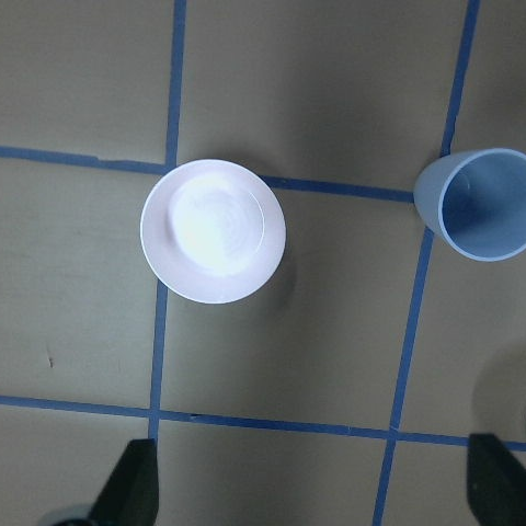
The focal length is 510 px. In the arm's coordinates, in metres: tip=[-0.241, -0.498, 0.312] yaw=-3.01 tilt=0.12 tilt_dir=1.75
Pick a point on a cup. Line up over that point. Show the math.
Cup: pixel (483, 199)
Where the gripper would land: (281, 259)
Offset right in the picture ≈ 0.173 m
Offset up in the picture ≈ 0.046 m
Picture right, in the arm's axes = (cos(yaw), sin(yaw)) = (cos(-3.01), sin(-3.01)) = (-0.991, -0.131)
Picture up, in the arm's axes = (-sin(yaw), cos(yaw)) = (0.131, -0.991)
Move = offset right × picture right + offset up × picture up = 0.173 × (-0.991, -0.131) + 0.046 × (0.131, -0.991) = (-0.165, -0.068) m
New position = tip + move = (-0.241, -0.498) + (-0.165, -0.068) = (-0.406, -0.566) m
Length of the move = √((-0.165)² + (-0.068)²) = 0.178 m
Lined up already (within 0.02 m)? 0.178 ≥ 0.02, so no
